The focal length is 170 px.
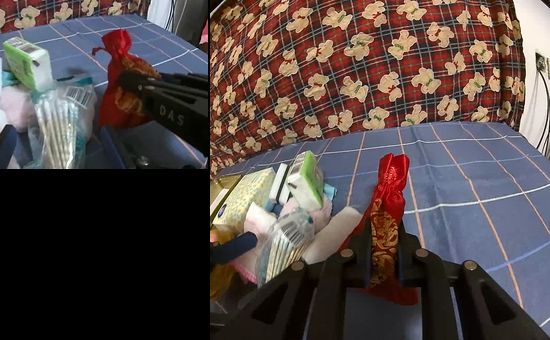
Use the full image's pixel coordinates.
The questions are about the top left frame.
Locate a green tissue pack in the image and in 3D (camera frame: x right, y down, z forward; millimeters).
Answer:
(27, 64), at (-72, -19, 148)

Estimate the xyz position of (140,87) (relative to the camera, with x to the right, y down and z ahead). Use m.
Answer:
(0.033, 0.002, 0.146)

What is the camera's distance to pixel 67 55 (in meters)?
0.307

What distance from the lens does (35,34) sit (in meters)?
0.372

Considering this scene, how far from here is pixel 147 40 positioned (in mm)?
421

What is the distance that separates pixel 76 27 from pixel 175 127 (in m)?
0.400

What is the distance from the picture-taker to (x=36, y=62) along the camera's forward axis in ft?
0.489

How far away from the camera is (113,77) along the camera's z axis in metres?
0.188

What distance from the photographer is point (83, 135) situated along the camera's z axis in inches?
5.14

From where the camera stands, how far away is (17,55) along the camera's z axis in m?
0.152

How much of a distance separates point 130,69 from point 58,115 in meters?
0.090

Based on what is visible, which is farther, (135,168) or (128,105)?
(128,105)

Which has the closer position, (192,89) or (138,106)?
(192,89)

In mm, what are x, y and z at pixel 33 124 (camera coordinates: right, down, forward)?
(-59, 35, 131)

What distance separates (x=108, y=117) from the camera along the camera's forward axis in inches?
6.86

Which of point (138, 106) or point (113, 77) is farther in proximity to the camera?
point (113, 77)

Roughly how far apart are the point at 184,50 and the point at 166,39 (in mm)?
63

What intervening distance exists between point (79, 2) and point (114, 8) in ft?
0.483
